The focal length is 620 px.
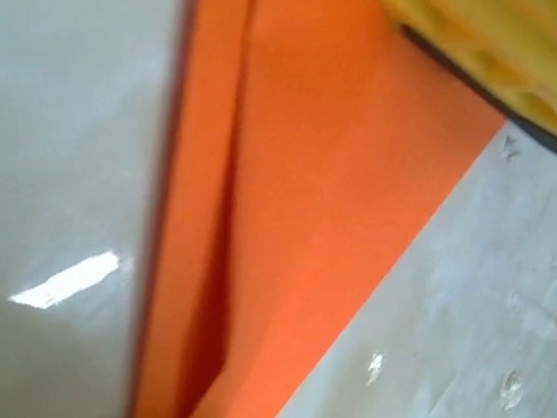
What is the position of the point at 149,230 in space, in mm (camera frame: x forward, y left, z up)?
(73, 16, -3)

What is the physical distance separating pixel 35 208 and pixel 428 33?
0.061 meters

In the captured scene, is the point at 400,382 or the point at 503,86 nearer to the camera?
the point at 503,86

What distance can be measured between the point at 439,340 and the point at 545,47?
0.312 feet

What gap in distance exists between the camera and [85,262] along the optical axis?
0.066m

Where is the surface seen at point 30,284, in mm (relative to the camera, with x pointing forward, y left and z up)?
(61, 26, -8)

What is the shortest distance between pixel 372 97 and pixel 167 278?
4.8cm

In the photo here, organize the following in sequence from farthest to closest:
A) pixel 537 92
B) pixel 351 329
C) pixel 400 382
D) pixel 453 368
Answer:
pixel 453 368 → pixel 400 382 → pixel 351 329 → pixel 537 92

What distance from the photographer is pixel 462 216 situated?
14.6cm

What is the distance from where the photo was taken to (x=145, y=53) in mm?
67

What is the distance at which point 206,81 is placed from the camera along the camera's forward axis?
0.074m

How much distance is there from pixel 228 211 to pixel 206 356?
0.021 m

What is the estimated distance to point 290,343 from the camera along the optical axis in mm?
102

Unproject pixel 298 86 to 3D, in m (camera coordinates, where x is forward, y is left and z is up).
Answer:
(0.088, -0.003, 0.017)

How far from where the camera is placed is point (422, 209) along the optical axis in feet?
0.418

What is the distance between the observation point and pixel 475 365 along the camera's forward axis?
0.590 ft

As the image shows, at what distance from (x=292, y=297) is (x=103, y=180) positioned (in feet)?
0.139

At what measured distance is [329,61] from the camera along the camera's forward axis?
9.2 centimetres

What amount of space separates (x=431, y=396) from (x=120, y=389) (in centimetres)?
10.6

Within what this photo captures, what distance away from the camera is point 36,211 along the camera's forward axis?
0.060 meters

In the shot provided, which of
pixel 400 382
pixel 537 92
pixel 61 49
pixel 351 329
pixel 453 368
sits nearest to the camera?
pixel 61 49

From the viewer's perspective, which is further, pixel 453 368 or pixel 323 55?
pixel 453 368
